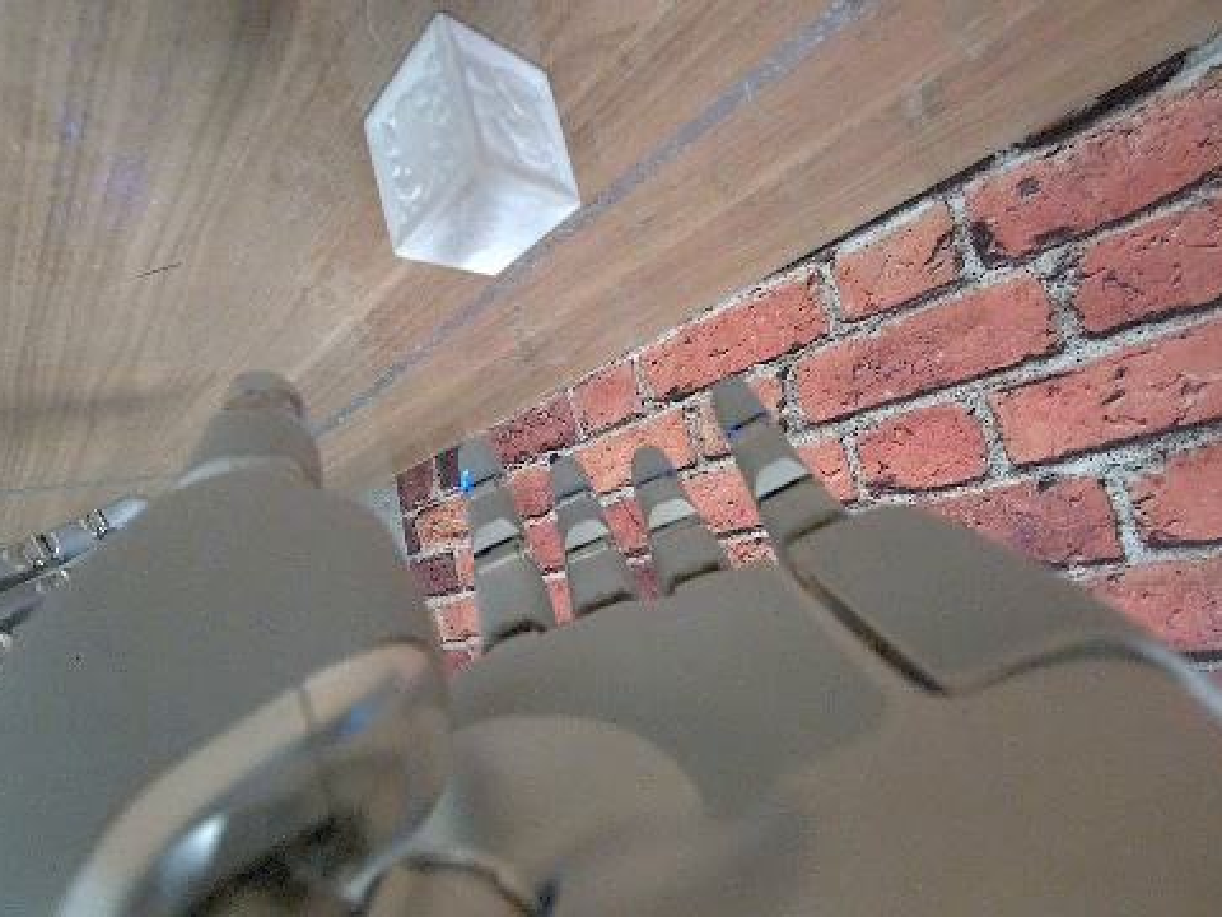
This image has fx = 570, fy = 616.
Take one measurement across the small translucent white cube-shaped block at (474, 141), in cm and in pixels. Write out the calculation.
Actual size ~ 7.0 cm
Opposite edges: (374, 168), (556, 120)
Size in pixels = sqrt((556 - 374)**2 + (168 - 120)**2) = 188 px
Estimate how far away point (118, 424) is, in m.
0.422
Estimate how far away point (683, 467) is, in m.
0.600
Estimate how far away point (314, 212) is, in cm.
26.0
